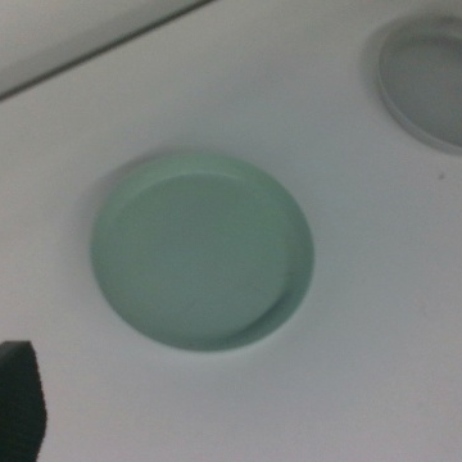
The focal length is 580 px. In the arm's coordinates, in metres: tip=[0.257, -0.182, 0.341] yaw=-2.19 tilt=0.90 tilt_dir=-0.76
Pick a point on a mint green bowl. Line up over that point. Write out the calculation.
Mint green bowl: at (199, 250)
Spot straight below the gripper: below the picture
Gap right in the picture ≈ 0.010 m
Gap up in the picture ≈ 0.198 m
Picture right, in the arm's axes = (cos(yaw), sin(yaw)) = (cos(-2.19), sin(-2.19)) = (-0.580, -0.814)
Picture up, in the arm's axes = (-sin(yaw), cos(yaw)) = (0.814, -0.580)
Move = gap right · picture right + gap up · picture up = 0.010 · (-0.580, -0.814) + 0.198 · (0.814, -0.580) = (0.155, -0.123) m
Target = tip + move = (0.257, -0.182) + (0.155, -0.123) = (0.412, -0.305) m
Distance to move = √(0.155² + (-0.123)²) = 0.198 m
Lined up before moving (within 0.02 m)? 0.198 ≥ 0.02, so no
